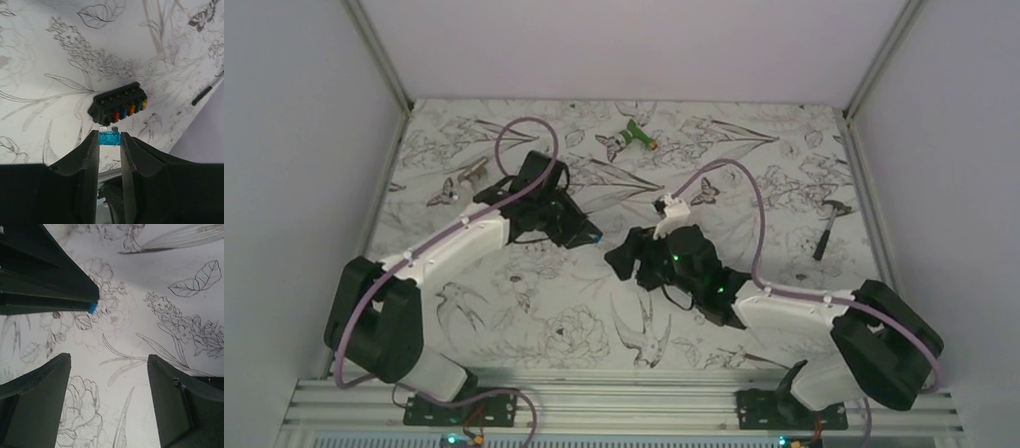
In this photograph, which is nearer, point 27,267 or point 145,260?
point 27,267

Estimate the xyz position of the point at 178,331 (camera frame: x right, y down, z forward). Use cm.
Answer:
(8.3, -0.6, 24.4)

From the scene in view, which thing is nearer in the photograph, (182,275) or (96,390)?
(182,275)

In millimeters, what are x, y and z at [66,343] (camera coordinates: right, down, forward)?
(-78, 13, 336)

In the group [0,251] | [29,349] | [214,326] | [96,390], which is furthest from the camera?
[29,349]

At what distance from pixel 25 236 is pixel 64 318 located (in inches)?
8.53

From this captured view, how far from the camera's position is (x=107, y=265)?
33.3cm

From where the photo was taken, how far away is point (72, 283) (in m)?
0.15

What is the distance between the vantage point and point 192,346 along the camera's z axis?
0.23m

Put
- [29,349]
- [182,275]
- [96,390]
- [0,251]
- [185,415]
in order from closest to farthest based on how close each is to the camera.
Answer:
1. [185,415]
2. [0,251]
3. [182,275]
4. [96,390]
5. [29,349]

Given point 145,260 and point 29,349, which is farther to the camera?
point 29,349

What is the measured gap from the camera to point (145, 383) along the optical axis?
0.817ft

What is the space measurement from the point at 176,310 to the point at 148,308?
0.04 metres

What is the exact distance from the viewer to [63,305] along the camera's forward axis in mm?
166

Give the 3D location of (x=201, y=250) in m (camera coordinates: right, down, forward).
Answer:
(0.119, -0.114, 0.254)

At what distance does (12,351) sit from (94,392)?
229 millimetres

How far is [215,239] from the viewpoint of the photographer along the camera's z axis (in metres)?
0.25

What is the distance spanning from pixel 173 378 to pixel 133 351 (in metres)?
0.17

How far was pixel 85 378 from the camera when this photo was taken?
0.979 feet

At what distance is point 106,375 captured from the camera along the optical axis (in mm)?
280

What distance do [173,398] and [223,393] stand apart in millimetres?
22

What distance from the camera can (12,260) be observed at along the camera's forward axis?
5.29 inches

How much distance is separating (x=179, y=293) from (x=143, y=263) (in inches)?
3.18
